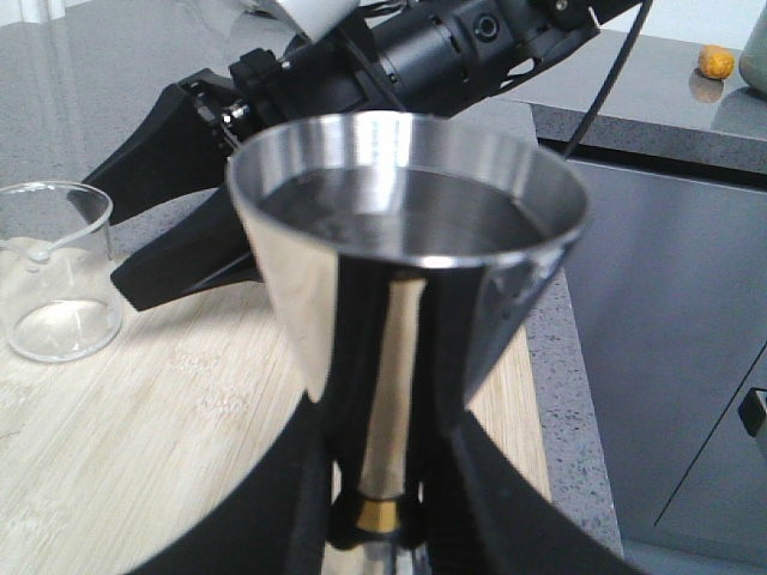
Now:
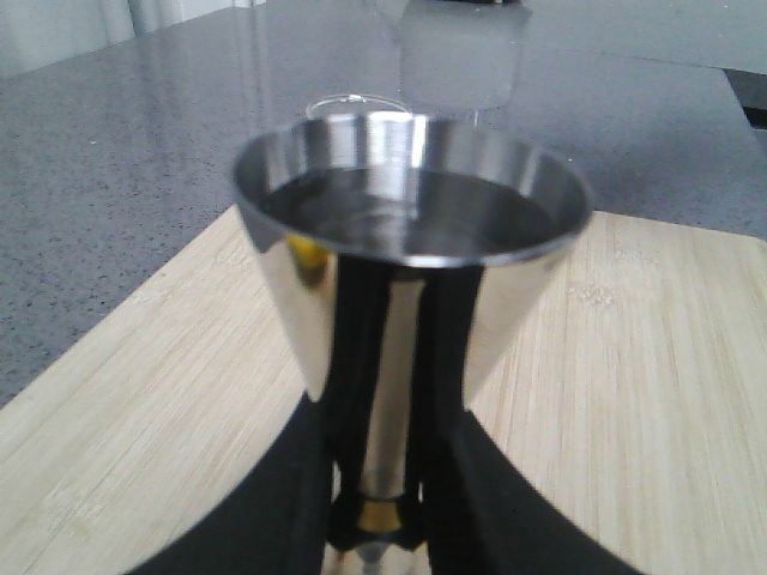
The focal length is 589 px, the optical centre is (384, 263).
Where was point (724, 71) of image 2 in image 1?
[531, 105]
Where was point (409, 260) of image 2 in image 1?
moved
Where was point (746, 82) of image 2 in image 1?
[550, 116]
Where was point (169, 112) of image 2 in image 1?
out of view
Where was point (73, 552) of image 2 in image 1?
out of view
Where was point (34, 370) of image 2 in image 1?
out of view
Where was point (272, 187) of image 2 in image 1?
moved
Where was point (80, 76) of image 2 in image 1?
out of view
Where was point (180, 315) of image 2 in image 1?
out of view
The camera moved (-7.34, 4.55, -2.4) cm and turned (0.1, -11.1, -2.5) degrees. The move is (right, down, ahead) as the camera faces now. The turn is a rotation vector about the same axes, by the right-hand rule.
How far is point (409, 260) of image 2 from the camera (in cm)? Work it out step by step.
Match in image 1: it moved, so can't triangulate
Depth by eye ≈ 6.2 cm
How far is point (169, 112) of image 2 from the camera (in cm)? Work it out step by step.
Match in image 1: out of view, so can't triangulate
Depth by eye ≈ 48.4 cm
